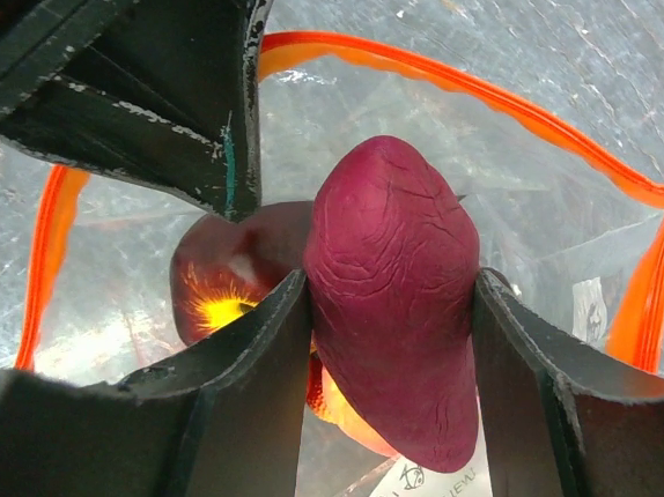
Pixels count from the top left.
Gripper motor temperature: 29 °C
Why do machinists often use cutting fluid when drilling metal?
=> It cools and lubricates the drill bit, which helps it cut cleanly and last longer.
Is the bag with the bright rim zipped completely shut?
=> No, the bag is open.
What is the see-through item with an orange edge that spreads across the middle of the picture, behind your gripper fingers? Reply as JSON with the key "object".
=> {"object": "clear bag with an orange zipper"}
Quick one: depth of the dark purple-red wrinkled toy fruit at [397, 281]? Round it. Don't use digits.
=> Twelve centimetres.
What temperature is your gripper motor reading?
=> 29 °C
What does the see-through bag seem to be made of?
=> It seems to be made of clear plastic.
